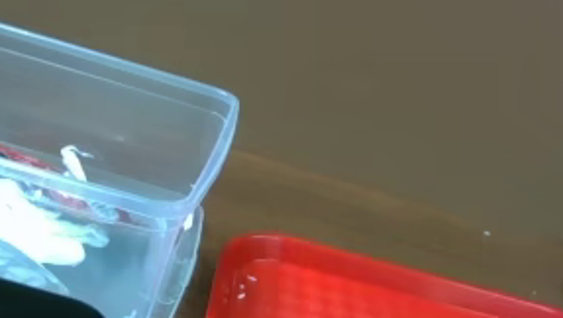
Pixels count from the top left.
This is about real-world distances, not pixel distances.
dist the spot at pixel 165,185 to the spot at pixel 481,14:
31.2 cm
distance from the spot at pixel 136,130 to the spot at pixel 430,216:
29.9 cm
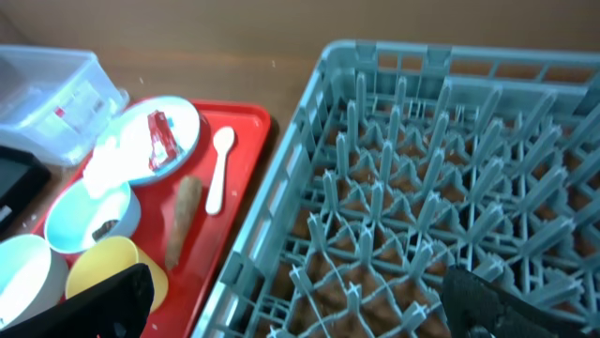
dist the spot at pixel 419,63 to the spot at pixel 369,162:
16.1 cm
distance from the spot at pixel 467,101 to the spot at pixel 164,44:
61.9 cm
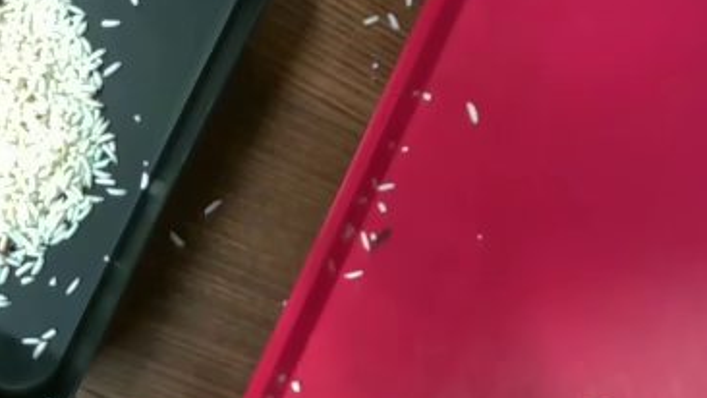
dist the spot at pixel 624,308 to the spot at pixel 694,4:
11.2 cm
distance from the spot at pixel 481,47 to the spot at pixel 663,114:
7.3 cm
